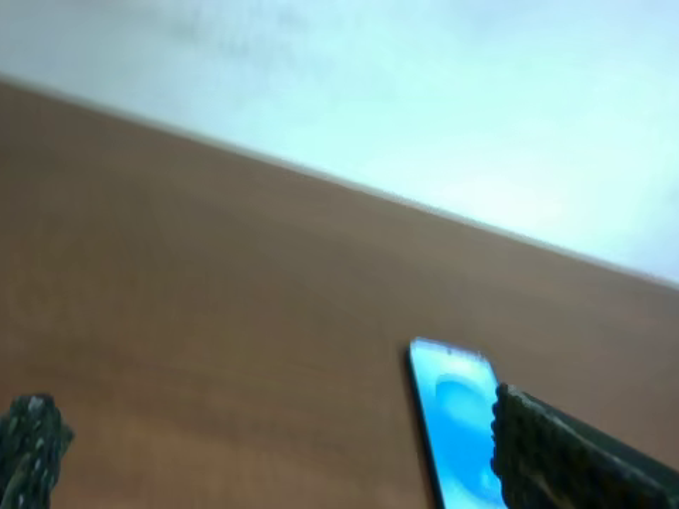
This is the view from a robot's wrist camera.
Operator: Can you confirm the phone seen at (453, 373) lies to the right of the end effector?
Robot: yes
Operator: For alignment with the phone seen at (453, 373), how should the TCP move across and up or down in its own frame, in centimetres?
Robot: Move the gripper 13.5 centimetres right and 17.1 centimetres down.
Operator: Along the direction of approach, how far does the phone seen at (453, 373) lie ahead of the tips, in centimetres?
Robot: Still 21.3 centimetres.
